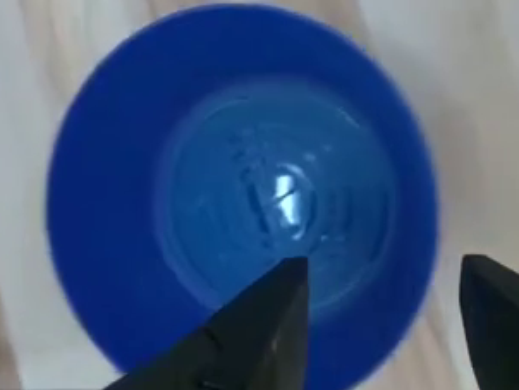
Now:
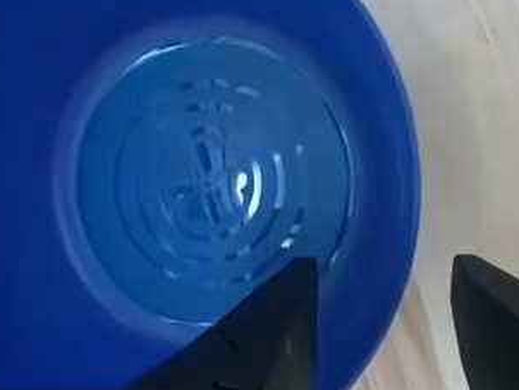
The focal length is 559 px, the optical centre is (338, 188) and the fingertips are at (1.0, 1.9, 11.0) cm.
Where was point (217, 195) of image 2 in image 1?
[281, 210]
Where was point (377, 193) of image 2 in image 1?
[406, 210]
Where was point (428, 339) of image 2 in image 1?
[443, 331]
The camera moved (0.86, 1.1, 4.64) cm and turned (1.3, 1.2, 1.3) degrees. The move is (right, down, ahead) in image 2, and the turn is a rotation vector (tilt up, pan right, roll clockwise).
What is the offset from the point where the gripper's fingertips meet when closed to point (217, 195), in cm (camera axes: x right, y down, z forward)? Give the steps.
Same point in image 1: (281, 210)
Lens distortion: small
Without the rotation = (281, 210) rotated by (-1.3, -1.2, -1.3) degrees = (270, 224)
Shift in x = 270 − 217 = 53 px
Pixels from centre = 270 − 338 = -68 px
Depth = (focal length × move right − pixels from centre × move ahead) ÷ shift = (559 × 0.86 − (-68) × 4.64) ÷ 53 = (480.74 − (-315.52)) ÷ 53 = 796.26 ÷ 53 = 15.0 cm
Right of the camera = (x − centre x) × depth ÷ focal length = (217 − 338) × 15.0 ÷ 559 = -3.2 cm
Down from the camera = (y − centre y) × depth ÷ focal length = (195 − 188) × 15.0 ÷ 559 = 0.2 cm
From the fingertips = (right, down, depth) − fingertips = (-3.2, 0.2, 15.0) − (1.0, 1.9, 11.0) = (-4.2, -1.7, 4.0) cm
Is that point where the fingertips would close? no
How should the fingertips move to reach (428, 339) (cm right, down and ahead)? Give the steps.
Same point in image 1: (443, 331)
Lens distortion: small
Without the rotation = (443, 331) rotated by (-1.3, -1.2, -1.3) degrees = (435, 342)
Shift in x = 435 − 428 = 7 px, too small to triangulate
Depth ≈ 14.7 cm
Right of the camera = (x − centre x) × depth ÷ focal length = (428 − 338) × 14.7 ÷ 559 = 2.4 cm
Down from the camera = (y − centre y) × depth ÷ focal length = (339 − 188) × 14.7 ÷ 559 = 4.0 cm
From the fingertips = (right, down, depth) − fingertips = (2.4, 4.0, 14.7) − (1.0, 1.9, 11.0) = (1.4, 2.1, 3.7) cm
Is that point where the fingertips would close? no
